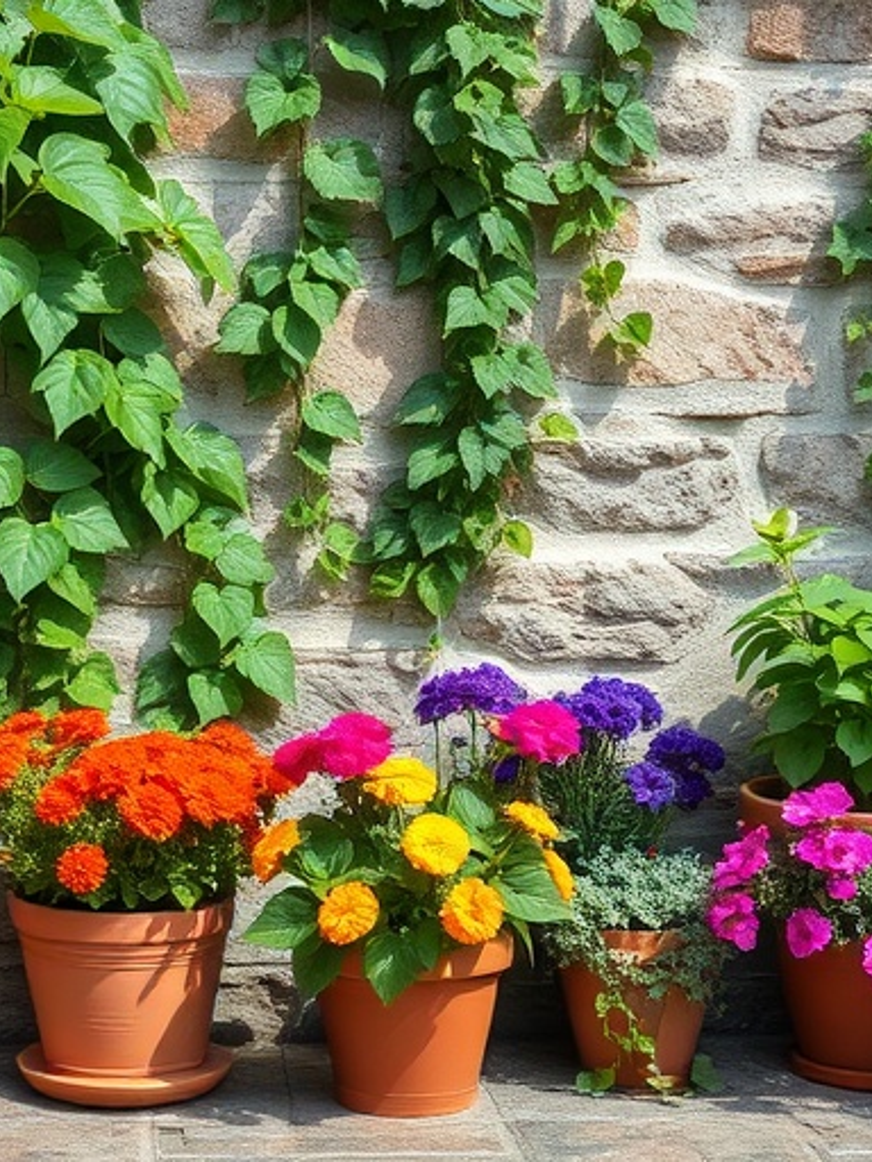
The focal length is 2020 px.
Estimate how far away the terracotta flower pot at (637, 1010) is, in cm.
297.9
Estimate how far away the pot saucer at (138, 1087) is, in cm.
290.2
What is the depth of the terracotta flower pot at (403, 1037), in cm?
285.4
